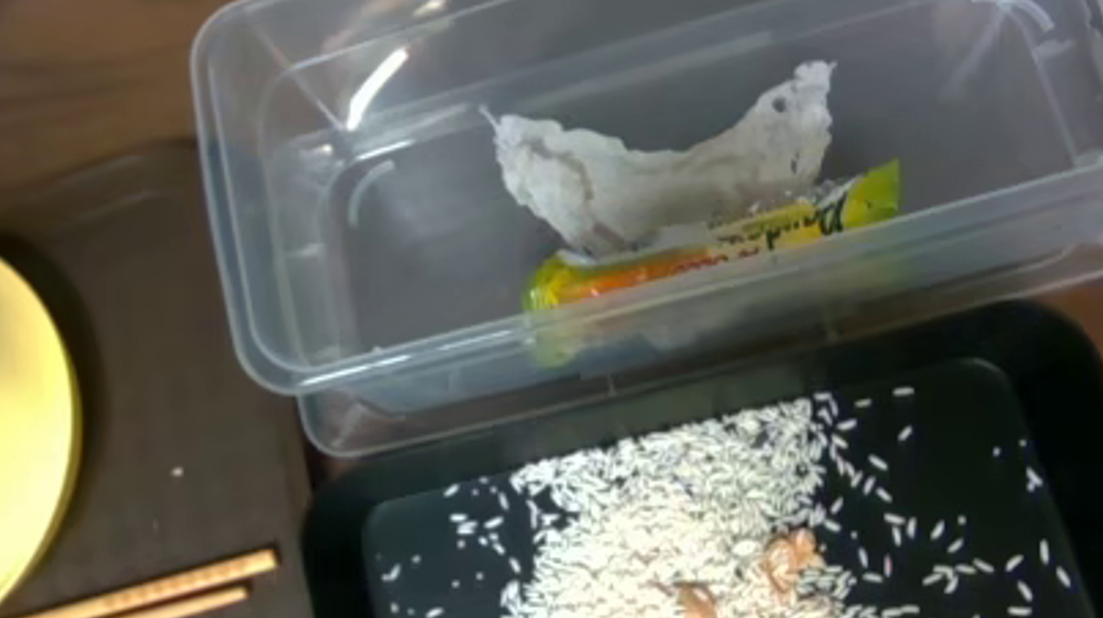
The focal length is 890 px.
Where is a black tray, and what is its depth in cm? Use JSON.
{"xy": [1014, 345], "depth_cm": 31.0}
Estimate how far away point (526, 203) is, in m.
0.34
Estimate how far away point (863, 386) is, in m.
0.33
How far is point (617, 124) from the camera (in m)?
0.36
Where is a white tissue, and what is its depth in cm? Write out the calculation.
Pixel: (606, 192)
Opposite edges: (511, 193), (830, 138)
Size in the image = √((830 - 511)² + (193 - 138)²) = 324 px
Actual size ≈ 11.8 cm
Depth = focal length × actual size / size in the image = 890 × 11.8 / 324 = 32.4 cm
